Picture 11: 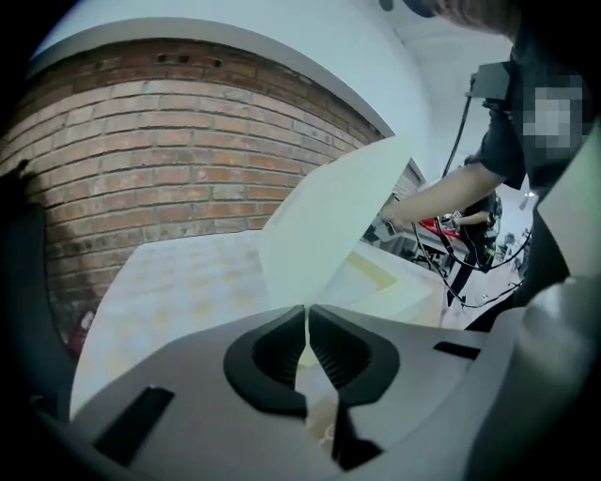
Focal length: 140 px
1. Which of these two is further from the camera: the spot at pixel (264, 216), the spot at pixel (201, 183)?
the spot at pixel (264, 216)
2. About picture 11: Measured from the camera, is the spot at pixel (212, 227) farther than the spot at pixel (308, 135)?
no
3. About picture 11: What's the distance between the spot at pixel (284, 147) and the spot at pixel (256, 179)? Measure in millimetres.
178 mm
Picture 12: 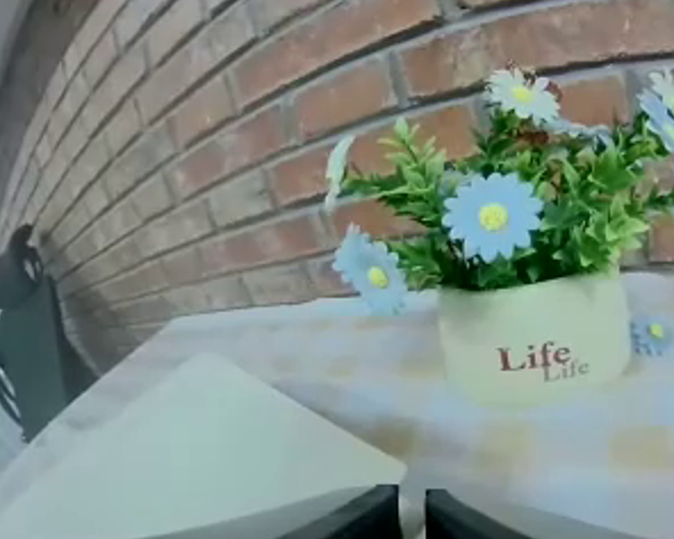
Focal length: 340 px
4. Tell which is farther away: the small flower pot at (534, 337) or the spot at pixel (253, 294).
the spot at pixel (253, 294)
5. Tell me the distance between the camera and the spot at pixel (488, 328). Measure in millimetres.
166 mm
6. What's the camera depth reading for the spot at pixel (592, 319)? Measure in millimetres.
144 mm
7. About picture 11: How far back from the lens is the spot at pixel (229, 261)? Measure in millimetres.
340 mm
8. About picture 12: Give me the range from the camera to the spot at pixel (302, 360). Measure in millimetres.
342 mm
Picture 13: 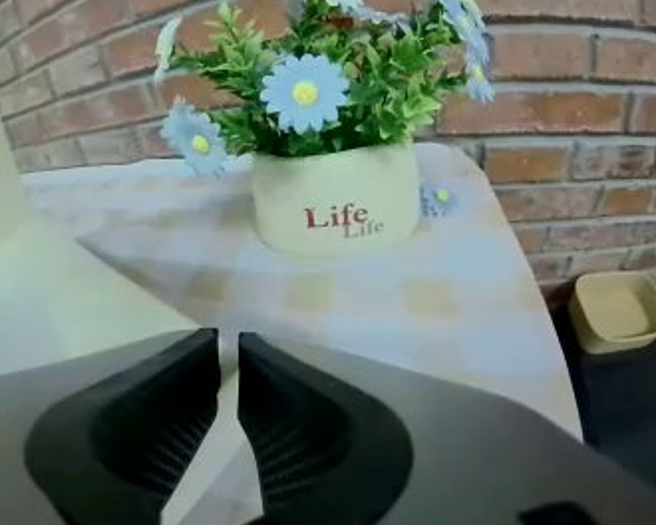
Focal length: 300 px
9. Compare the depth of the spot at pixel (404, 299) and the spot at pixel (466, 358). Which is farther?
the spot at pixel (404, 299)
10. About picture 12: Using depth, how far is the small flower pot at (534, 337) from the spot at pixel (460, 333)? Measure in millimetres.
41 mm
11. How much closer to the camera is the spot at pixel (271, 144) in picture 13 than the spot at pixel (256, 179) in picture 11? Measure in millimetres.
331 mm
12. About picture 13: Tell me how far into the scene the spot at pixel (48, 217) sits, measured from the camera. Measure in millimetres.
285 mm
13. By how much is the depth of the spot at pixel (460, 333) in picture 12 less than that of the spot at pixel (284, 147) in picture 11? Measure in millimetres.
331 mm
